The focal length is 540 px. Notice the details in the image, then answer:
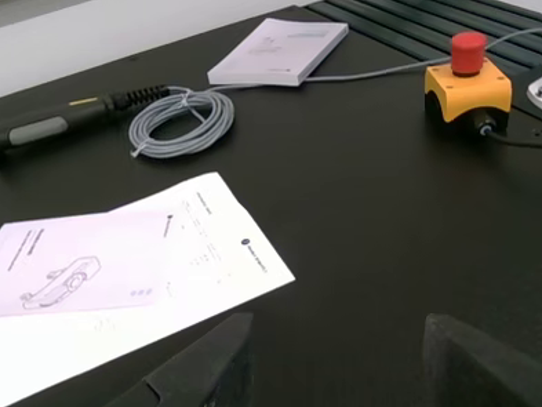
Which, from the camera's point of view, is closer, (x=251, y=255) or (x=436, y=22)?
(x=251, y=255)

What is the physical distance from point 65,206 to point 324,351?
37.3 cm

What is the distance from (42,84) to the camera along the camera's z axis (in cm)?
96.0

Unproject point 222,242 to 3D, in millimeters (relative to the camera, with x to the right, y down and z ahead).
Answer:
(-46, 38, 523)

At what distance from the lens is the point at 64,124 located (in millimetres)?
750

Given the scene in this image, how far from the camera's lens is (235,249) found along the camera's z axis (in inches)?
20.08

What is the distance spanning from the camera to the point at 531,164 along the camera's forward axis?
54.4cm

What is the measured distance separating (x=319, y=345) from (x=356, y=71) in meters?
0.51

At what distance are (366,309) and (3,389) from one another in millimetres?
291

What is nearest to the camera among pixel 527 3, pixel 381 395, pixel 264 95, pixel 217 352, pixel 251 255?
pixel 217 352

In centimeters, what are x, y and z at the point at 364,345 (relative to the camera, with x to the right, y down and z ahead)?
(7.0, 10.6, 39.5)

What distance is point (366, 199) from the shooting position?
1.782 feet

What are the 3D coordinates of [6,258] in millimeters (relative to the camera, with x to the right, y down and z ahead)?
(-270, 57, 553)

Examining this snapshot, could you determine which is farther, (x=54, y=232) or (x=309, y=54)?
(x=309, y=54)

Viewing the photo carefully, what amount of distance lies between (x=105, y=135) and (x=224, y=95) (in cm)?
17.8

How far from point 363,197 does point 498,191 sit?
0.13 meters

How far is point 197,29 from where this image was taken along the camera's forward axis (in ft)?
3.46

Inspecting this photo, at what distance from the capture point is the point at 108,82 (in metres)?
0.92

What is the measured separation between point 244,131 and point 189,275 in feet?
0.88

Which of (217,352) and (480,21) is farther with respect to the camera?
(480,21)

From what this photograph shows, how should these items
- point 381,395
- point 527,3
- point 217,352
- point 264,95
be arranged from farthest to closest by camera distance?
point 527,3 > point 264,95 > point 381,395 > point 217,352

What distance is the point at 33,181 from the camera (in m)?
0.68

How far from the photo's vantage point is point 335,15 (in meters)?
1.02
